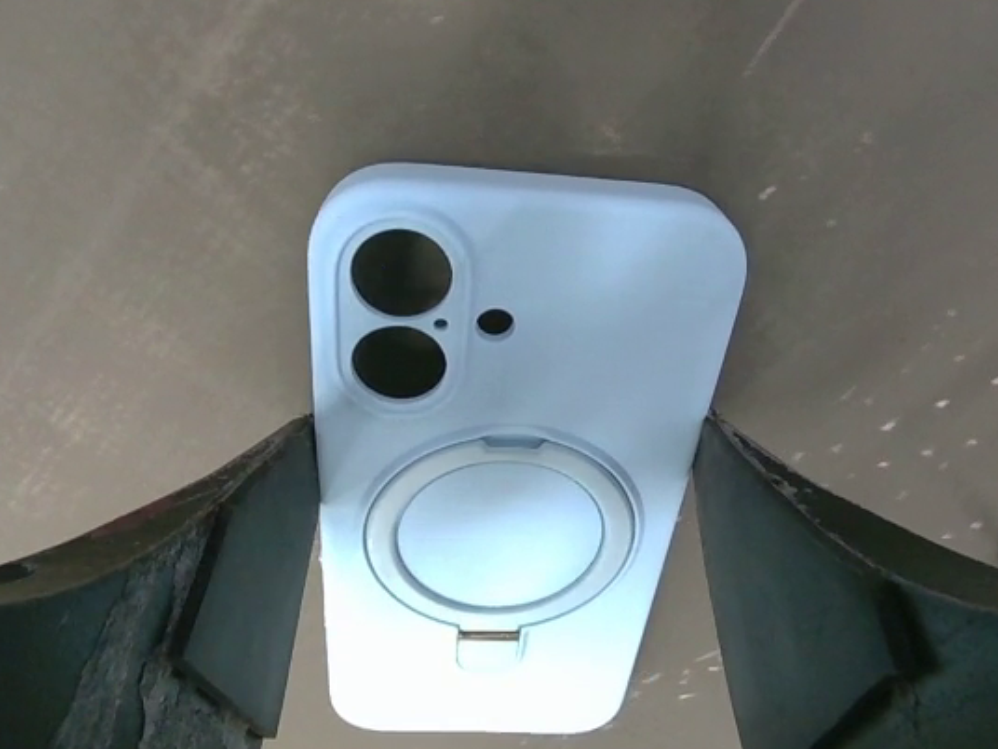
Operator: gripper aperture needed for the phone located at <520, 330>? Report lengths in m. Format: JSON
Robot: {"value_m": 0.072}
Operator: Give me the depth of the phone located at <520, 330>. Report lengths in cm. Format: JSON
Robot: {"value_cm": 12.7}
